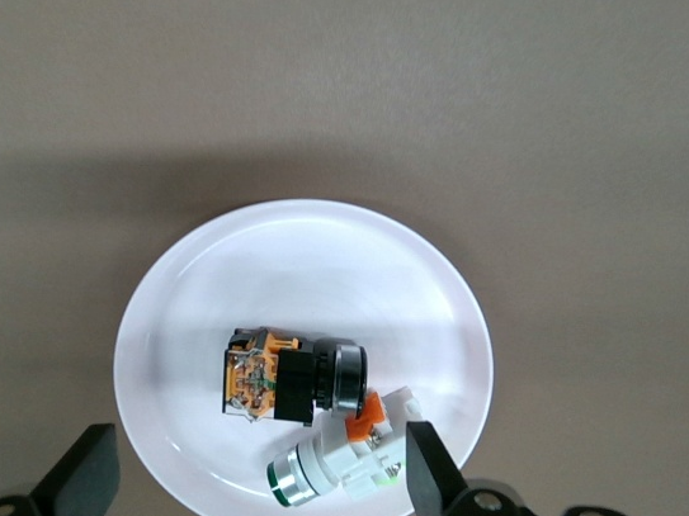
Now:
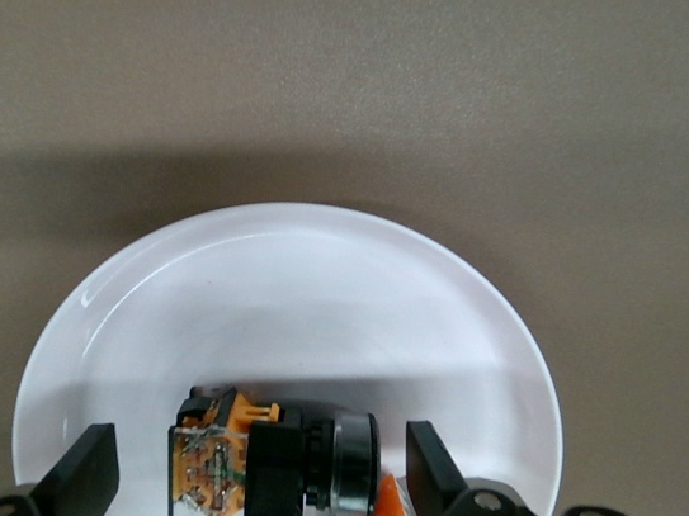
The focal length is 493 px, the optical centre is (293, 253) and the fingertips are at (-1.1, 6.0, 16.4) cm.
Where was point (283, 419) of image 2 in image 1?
[301, 347]
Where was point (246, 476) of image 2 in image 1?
[276, 384]
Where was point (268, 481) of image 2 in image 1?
[291, 387]
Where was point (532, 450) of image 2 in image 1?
[474, 374]
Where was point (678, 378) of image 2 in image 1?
[581, 325]
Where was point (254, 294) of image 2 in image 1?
[281, 262]
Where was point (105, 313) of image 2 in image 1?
[176, 276]
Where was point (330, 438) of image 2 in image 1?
[333, 361]
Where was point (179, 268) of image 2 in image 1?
[229, 244]
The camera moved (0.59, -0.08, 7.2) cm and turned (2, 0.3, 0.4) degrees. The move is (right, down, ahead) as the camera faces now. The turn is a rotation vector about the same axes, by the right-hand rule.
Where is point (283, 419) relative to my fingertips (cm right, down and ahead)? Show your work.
Match in image 1: (301, 347)
Lens distortion: small
Corrected for the turn = (301, 347) rotated by (-2, -0.3, -0.4) degrees = (299, 365)
Parallax in y = 365 − 419 = -54 px
Pixels from centre = 365 − 253 = 112 px
Depth = (focal length × move down − pixels from centre × move ahead) ÷ parallax = (493 × (-0.08) − 112 × 7.2) ÷ (-54) = (-39.44 − 806.4) ÷ (-54) = -845.84 ÷ (-54) = 15.7 cm
Right of the camera = (x − centre x) × depth ÷ focal length = (283 − 293) × 15.7 ÷ 493 = -0.3 cm
Down from the camera = (y − centre y) × depth ÷ focal length = (419 − 253) × 15.7 ÷ 493 = 5.3 cm
Offset = (right, down, depth) − fingertips = (-0.3, 5.3, 15.7) − (-1.1, 6.0, 16.4) = (0.8, -0.7, -0.7) cm
Is that point where the fingertips would close? yes
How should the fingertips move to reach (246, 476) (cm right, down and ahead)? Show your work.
Match in image 1: (276, 384)
Lens distortion: small
Corrected for the turn = (276, 384) rotated by (-2, -0.3, -0.4) degrees = (274, 403)
Parallax in y = 403 − 476 = -73 px
Pixels from centre = 403 − 253 = 150 px
Depth = (focal length × move down − pixels from centre × move ahead) ÷ parallax = (493 × (-0.08) − 150 × 7.2) ÷ (-73) = (-39.44 − 1080) ÷ (-73) = -1119.44 ÷ (-73) = 15.3 cm
Right of the camera = (x − centre x) × depth ÷ focal length = (246 − 293) × 15.3 ÷ 493 = -1.5 cm
Down from the camera = (y − centre y) × depth ÷ focal length = (476 − 253) × 15.3 ÷ 493 = 6.9 cm
Offset = (right, down, depth) − fingertips = (-1.5, 6.9, 15.3) − (-1.1, 6.0, 16.4) = (-0.4, 0.9, -1.1) cm
Is that point where the fingertips would close? yes
